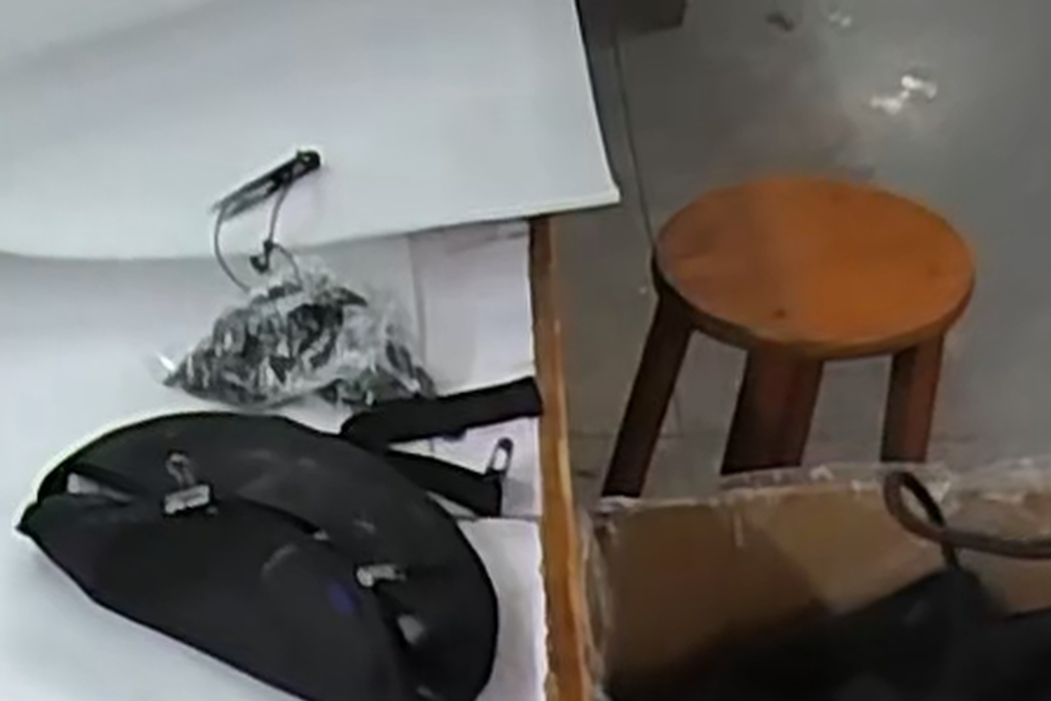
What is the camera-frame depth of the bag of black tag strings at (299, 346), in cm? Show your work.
Edge pixels: (164, 380), (431, 382)
Real span across the view ≈ 16.8 cm
Span in pixels = √((431 - 164)² + (382 - 380)²) = 267 px
Focal length ≈ 1410 px
Depth = focal length · real span / span in pixels = 1410 · 16.8 / 267 = 88.7 cm
